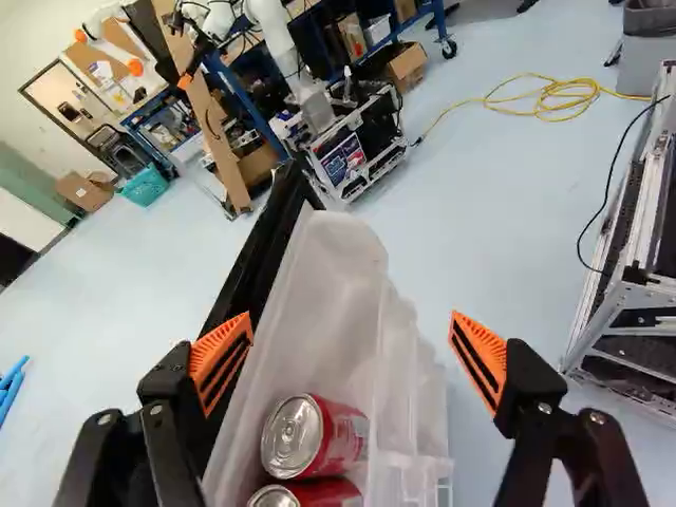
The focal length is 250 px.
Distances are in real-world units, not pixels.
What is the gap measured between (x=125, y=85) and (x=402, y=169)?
4.317 metres

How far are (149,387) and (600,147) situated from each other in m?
1.669

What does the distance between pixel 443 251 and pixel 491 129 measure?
0.895 meters

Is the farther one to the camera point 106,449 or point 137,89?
point 137,89

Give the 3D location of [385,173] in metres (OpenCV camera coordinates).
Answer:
(0.234, -0.567, 1.598)

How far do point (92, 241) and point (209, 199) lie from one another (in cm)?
258.4

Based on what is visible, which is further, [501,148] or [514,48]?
[514,48]

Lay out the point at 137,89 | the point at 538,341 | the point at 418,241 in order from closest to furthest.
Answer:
the point at 538,341
the point at 418,241
the point at 137,89

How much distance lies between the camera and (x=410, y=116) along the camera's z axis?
188.2 centimetres

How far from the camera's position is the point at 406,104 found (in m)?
2.021

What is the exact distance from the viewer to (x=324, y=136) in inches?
49.36

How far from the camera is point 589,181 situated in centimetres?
103.0

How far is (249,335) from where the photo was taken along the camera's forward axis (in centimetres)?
17.8

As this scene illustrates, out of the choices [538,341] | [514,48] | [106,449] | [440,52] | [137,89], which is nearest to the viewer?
[106,449]

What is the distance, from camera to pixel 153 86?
335.3 cm

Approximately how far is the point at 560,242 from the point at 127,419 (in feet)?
4.020

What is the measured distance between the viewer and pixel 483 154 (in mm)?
1357

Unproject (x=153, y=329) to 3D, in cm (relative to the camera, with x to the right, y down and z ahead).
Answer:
(-130.4, 44.1, 168.1)

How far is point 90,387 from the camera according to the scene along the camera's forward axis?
5.256ft

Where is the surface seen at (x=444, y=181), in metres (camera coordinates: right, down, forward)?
(0.518, -0.443, 1.360)

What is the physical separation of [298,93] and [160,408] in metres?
1.503

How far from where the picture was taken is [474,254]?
1048mm

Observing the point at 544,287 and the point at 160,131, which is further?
the point at 160,131
